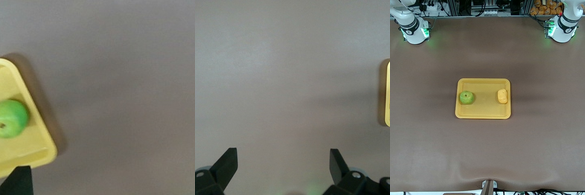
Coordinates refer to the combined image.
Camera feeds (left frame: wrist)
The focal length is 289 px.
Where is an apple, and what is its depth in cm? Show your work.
Location: (7, 118)
Endpoints: (7, 100), (7, 138)
Apparent size = 138 − 100 = 38 px
True size ≈ 8.1 cm
Distance = focal length × true size ÷ apparent size = 289 × 8.1 ÷ 38 = 61.6 cm
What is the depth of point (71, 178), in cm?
71.2
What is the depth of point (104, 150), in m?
0.69
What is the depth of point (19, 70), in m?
0.63
